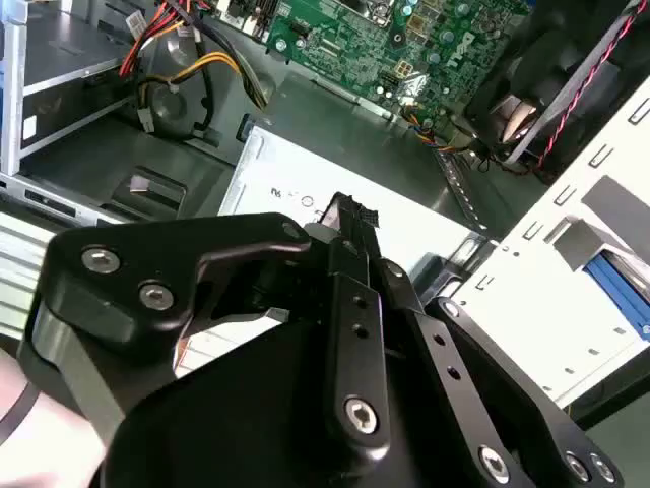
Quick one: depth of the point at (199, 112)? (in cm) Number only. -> 34
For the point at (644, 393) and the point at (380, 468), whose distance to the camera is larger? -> point at (644, 393)
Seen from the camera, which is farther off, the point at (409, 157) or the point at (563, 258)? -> point at (563, 258)
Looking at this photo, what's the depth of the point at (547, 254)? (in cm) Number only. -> 41
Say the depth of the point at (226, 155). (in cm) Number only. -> 36
